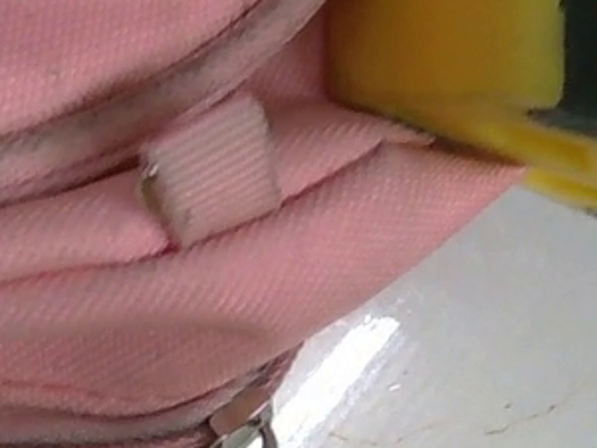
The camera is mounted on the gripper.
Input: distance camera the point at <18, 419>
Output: 9.9 centimetres
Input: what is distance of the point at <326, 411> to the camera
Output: 18.4 centimetres
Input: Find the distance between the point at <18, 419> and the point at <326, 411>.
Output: 9.7 centimetres
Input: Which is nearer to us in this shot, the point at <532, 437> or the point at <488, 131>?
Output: the point at <488, 131>
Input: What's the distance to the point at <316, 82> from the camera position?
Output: 10.3 centimetres
